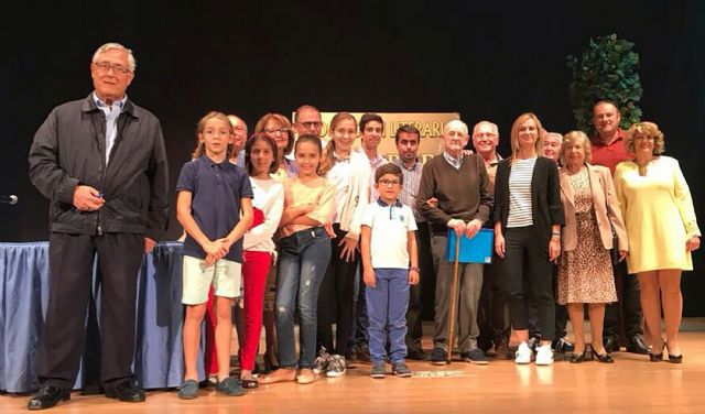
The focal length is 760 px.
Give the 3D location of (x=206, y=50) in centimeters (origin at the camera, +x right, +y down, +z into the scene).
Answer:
(-122, -131, 635)

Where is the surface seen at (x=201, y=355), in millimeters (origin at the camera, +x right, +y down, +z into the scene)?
(-769, 753, 3859)

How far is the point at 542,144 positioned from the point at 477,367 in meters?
1.48

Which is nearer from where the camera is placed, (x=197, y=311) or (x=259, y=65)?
(x=197, y=311)

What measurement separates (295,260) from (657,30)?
438 cm

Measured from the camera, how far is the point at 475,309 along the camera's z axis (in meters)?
4.68

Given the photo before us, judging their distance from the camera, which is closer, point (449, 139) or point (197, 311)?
point (197, 311)

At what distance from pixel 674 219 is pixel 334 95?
114 inches

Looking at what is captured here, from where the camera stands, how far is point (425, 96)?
6.49 m

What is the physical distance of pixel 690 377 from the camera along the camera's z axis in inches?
165

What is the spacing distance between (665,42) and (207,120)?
4687 mm

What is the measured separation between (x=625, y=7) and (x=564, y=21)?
22.5 inches

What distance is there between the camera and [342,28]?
21.2ft

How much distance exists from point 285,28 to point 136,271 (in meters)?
3.37

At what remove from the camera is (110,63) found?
11.7 feet

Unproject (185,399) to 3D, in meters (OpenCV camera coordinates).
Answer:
(-0.79, 0.91, 3.61)

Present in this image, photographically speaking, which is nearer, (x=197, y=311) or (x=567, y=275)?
(x=197, y=311)

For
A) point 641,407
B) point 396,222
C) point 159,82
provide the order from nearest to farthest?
point 641,407
point 396,222
point 159,82

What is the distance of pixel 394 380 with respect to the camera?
4102 mm

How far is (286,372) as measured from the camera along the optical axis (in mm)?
4078

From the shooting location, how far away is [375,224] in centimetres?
430

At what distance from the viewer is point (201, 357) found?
3.86m

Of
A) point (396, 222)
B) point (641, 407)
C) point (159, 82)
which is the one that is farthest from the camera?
point (159, 82)
